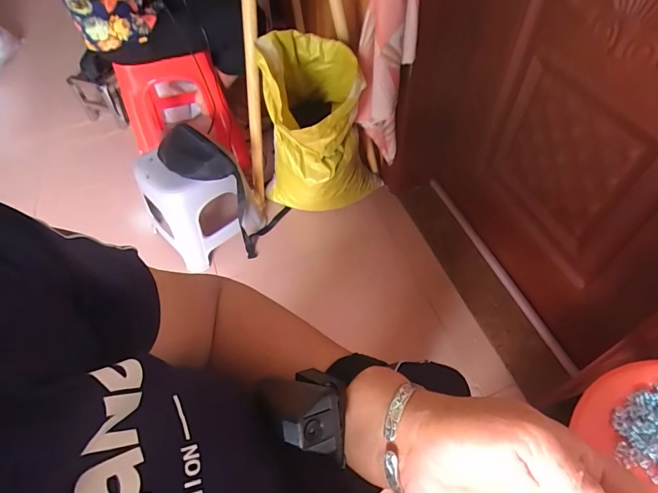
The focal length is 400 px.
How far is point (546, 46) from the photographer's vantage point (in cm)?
84.6

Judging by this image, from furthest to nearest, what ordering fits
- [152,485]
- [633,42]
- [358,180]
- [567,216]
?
[358,180]
[567,216]
[633,42]
[152,485]

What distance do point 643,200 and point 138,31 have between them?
126.1cm

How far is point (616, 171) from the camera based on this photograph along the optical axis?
32.11 inches

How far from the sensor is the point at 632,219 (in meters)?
0.790

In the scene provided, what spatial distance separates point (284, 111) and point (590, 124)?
0.703 m

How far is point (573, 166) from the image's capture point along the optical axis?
923mm

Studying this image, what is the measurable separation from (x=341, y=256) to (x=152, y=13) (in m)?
0.894

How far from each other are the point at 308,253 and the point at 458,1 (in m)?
0.850

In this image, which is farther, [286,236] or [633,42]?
[286,236]

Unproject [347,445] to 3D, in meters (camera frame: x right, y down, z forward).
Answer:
(0.011, 0.121, 0.241)

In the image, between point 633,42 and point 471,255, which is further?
point 471,255

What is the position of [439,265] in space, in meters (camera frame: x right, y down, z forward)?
(0.340, 0.058, 1.222)

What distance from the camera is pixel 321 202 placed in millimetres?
1376

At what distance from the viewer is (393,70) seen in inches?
41.34

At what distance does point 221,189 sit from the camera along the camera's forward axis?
3.810 feet

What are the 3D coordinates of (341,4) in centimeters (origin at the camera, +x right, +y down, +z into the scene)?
(3.6, -67.7, 111.2)

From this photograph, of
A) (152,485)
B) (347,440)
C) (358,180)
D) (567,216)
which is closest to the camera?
(152,485)

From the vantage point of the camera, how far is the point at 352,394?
241 mm

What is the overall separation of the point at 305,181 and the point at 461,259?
549 millimetres

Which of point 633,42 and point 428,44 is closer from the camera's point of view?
point 633,42

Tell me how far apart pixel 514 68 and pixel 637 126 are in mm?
343

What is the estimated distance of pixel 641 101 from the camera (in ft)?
2.301
